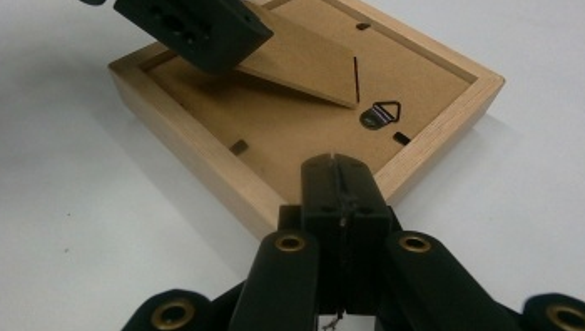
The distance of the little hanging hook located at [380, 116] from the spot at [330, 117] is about 2.0 cm.
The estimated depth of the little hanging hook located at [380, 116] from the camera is 14.3 cm.
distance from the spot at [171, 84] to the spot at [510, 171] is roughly 15.4 cm
